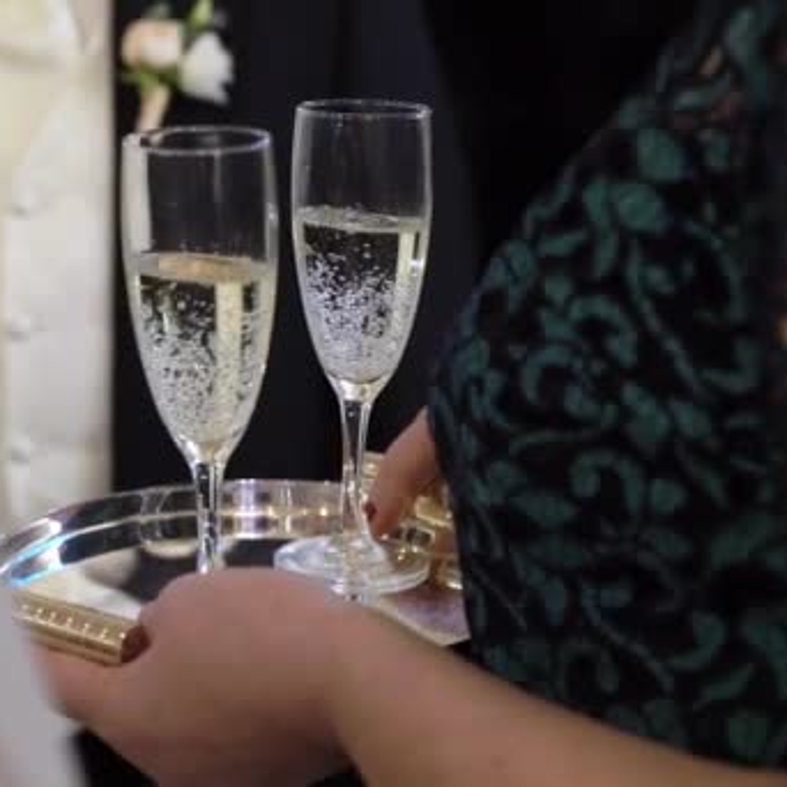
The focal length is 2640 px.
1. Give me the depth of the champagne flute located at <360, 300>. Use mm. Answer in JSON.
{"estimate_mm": 1096}
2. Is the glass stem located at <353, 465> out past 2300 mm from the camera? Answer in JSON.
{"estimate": false}
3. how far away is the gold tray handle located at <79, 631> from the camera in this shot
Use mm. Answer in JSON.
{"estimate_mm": 999}
